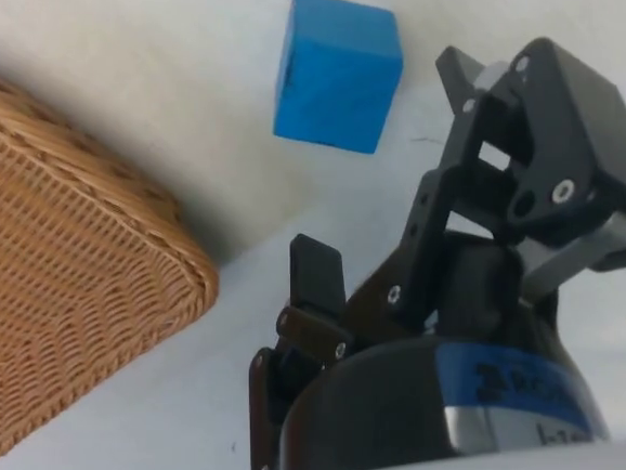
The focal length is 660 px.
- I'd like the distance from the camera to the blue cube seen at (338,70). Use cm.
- 28.2 centimeters
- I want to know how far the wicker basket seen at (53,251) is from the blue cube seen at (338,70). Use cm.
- 21.8 centimeters
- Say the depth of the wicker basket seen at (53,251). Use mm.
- 398 millimeters
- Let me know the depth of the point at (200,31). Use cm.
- 32.4 centimeters
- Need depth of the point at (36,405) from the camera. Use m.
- 0.432 meters
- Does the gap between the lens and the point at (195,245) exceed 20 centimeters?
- Yep
